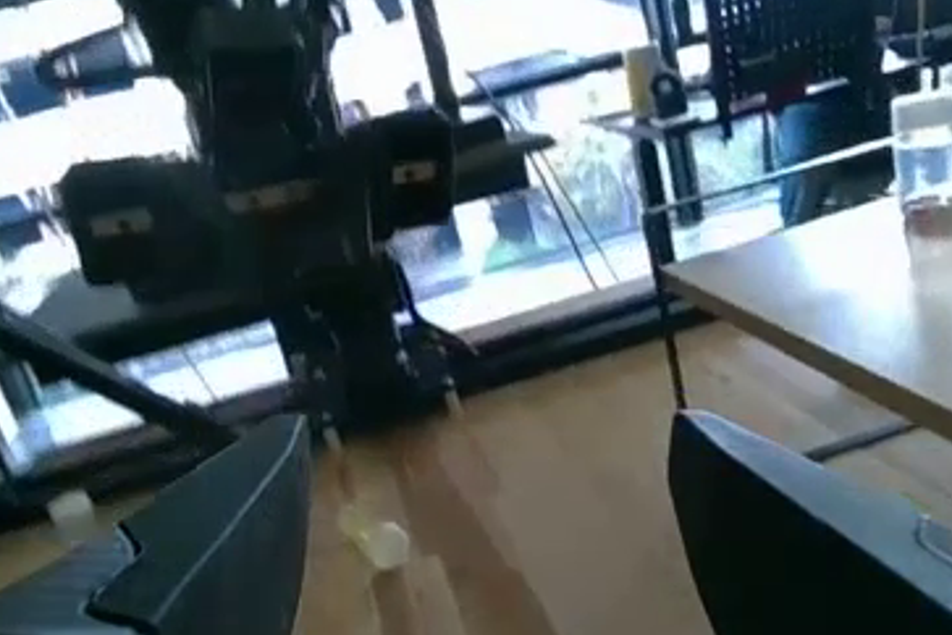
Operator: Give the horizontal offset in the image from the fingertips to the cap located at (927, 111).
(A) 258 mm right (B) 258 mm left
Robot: A
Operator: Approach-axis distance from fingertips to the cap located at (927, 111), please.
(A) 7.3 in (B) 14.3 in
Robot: B
